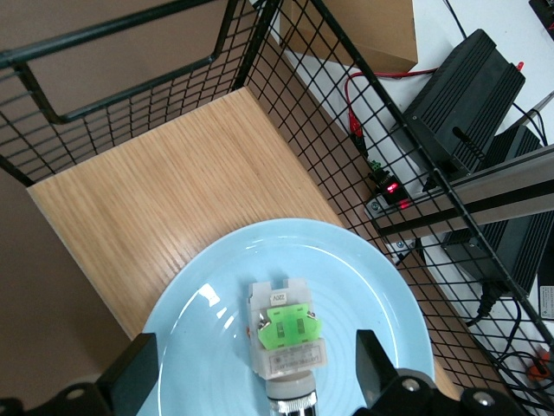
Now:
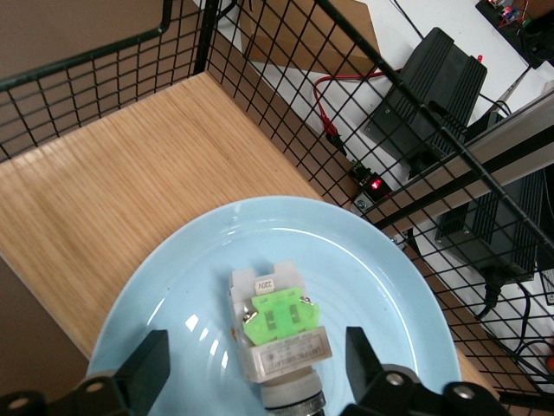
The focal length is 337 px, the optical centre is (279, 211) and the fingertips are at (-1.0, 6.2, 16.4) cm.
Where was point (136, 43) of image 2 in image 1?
[189, 71]
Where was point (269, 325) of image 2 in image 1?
[279, 333]
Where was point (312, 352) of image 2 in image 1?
[311, 359]
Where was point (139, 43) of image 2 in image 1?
[192, 71]
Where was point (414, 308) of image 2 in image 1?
[404, 324]
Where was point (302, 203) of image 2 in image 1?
[319, 225]
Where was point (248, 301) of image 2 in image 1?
[263, 310]
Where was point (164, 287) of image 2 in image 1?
[195, 287]
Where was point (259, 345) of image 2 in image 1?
[269, 350]
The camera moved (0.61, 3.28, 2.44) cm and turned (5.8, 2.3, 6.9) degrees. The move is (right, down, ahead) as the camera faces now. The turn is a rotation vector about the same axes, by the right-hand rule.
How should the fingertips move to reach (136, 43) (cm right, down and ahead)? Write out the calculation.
Same point in image 1: (189, 71)
Lens distortion: small
With the camera's turn undone = (189, 71) rotated by (-5.8, -2.3, -6.9) degrees = (164, 120)
Disparity in y = 120 - 43 = 77 px
Pixels from centre = 120 - 211 = -91 px
Depth = (focal length * move down - pixels from centre * move ahead) / disparity = (337 * 3.28 - (-91) * 2.44) / 77 = (1105.36 - (-222.04)) / 77 = 1327.4 / 77 = 17.2 cm
Right of the camera ~ -7.5 cm
Down from the camera ~ -8.6 cm
From the fingertips = (right, down, depth) - fingertips = (-7.5, -8.6, 17.2) - (-1.0, 6.2, 16.4) = (-6.5, -14.8, 0.8) cm
Is that point where the fingertips would close? no
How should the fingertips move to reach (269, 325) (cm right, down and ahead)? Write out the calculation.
Same point in image 1: (279, 333)
Lens distortion: small
With the camera's turn undone = (279, 333) rotated by (-5.8, -2.3, -6.9) degrees = (283, 373)
Disparity in y = 373 - 325 = 48 px
Pixels from centre = 373 - 211 = 162 px
Depth = (focal length * move down - pixels from centre * move ahead) / disparity = (337 * 3.28 - 162 * 2.44) / 48 = (1105.36 - 395.28) / 48 = 710.08 / 48 = 14.8 cm
Right of the camera = (x - centre x) * depth / focal length = (269 - 279) * 14.8 / 337 = -0.4 cm
Down from the camera = (y - centre y) * depth / focal length = (325 - 211) * 14.8 / 337 = 5.0 cm
From the fingertips = (right, down, depth) - fingertips = (-0.4, 5.0, 14.8) - (-1.0, 6.2, 16.4) = (0.6, -1.2, -1.6) cm
Is that point where the fingertips would close? maybe
